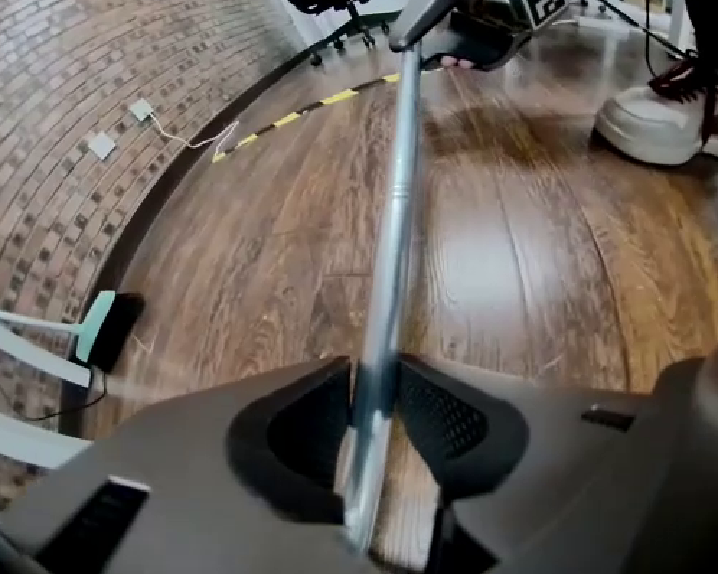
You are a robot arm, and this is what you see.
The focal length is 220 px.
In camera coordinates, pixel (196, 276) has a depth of 29.1 cm.
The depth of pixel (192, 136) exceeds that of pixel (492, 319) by 62.0 cm.
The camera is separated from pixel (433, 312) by 15.8 cm.
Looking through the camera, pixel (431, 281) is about 16.7 cm away.
